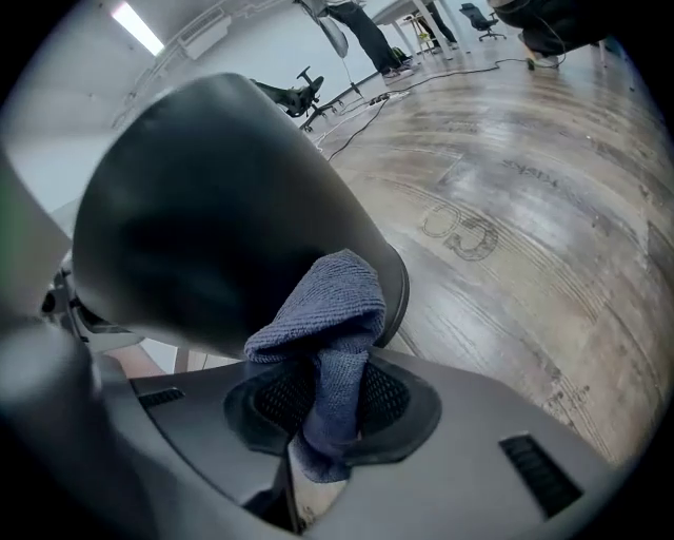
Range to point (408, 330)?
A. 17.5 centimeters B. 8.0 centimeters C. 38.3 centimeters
A
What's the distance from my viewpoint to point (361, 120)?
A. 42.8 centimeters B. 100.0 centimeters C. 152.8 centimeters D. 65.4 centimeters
D
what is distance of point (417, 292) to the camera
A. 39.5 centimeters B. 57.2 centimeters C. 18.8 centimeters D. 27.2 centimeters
C
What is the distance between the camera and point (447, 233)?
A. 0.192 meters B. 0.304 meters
A
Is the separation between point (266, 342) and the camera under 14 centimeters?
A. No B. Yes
B
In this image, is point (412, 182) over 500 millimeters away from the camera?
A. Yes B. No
B
